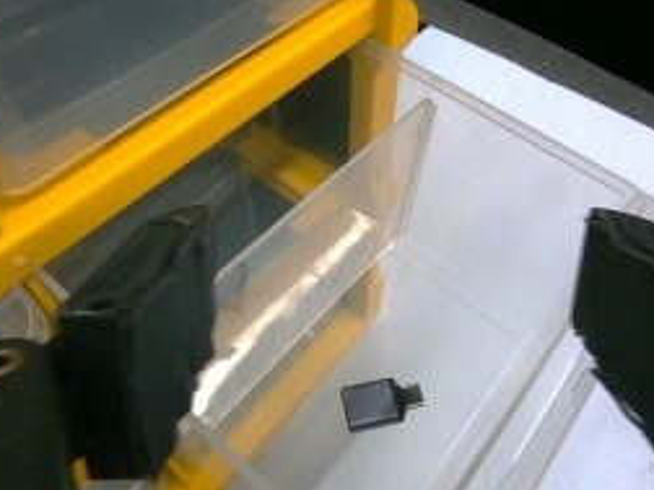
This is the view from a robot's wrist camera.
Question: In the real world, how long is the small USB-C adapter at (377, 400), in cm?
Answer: 2.6 centimeters

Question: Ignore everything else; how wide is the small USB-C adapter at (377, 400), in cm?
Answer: 1.4 centimeters

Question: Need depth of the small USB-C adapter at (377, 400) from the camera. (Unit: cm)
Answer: 18.7 centimeters

